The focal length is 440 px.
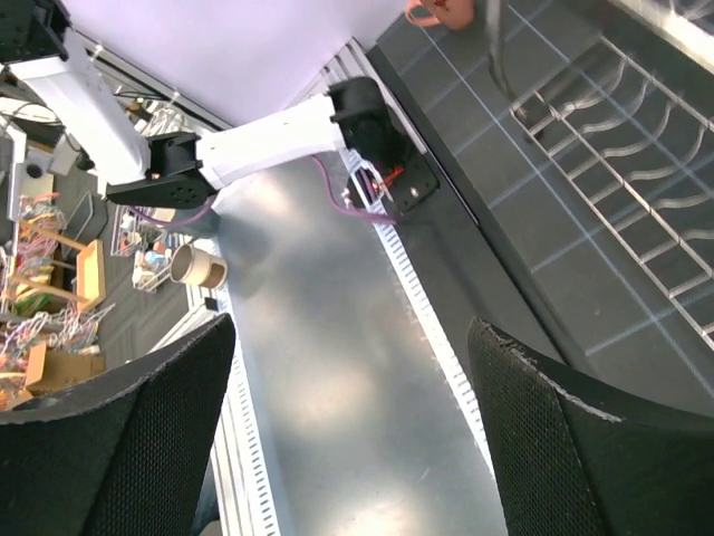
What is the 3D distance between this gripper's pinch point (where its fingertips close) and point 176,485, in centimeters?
7.1

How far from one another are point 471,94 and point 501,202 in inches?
7.19

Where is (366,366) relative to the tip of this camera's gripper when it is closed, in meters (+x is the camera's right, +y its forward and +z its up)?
(0.014, 0.463, -0.121)

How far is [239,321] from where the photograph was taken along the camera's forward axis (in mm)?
816

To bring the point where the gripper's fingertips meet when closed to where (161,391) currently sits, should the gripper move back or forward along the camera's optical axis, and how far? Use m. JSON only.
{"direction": "back", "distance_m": 0.059}

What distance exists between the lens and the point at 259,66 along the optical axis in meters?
0.82

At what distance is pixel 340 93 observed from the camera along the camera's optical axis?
569 millimetres

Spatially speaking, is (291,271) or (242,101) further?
(242,101)

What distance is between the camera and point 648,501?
6.0 centimetres

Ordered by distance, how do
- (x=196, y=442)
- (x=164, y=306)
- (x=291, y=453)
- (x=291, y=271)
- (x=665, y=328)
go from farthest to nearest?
1. (x=164, y=306)
2. (x=291, y=271)
3. (x=291, y=453)
4. (x=665, y=328)
5. (x=196, y=442)

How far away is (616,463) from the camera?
0.209ft

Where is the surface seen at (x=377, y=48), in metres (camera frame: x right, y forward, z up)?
(0.034, 0.785, 0.395)

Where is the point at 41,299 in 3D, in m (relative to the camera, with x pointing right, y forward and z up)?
(-2.497, 3.404, -0.254)

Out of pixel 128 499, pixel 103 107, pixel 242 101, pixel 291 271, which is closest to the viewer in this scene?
pixel 128 499

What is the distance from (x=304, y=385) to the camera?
67.5 cm

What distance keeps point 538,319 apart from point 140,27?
0.75 metres

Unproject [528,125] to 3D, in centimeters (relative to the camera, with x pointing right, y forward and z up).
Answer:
(21.7, 55.7, 18.2)

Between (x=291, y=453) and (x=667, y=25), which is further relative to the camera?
(x=291, y=453)

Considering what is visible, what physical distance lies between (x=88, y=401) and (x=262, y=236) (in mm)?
785

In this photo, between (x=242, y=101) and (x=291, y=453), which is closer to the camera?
(x=291, y=453)

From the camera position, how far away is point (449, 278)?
56.8 centimetres

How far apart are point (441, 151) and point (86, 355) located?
3.25 m

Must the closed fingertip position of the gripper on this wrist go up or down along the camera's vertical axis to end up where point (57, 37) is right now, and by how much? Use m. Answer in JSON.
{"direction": "up", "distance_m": 0.232}

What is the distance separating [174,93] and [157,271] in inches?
89.78

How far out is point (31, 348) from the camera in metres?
2.67

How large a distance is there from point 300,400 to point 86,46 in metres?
0.65

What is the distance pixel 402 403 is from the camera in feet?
1.84
